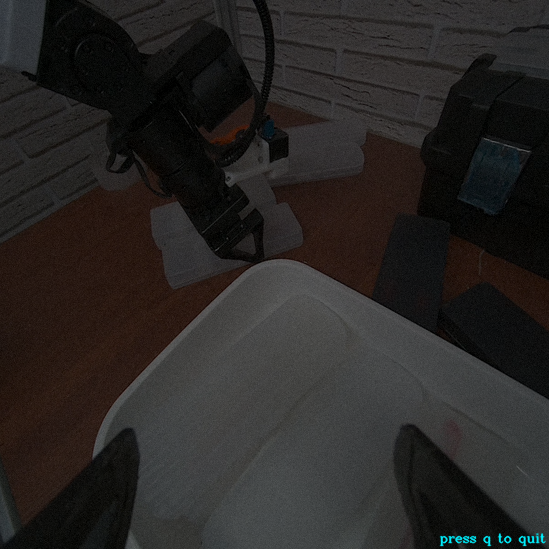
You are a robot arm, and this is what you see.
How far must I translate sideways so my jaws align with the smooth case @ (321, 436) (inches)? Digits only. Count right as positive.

1.8

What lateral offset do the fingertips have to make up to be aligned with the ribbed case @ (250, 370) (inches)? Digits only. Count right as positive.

-0.8

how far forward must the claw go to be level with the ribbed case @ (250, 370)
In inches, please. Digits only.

6.5

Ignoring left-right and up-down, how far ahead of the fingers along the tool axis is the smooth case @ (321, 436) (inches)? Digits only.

4.8

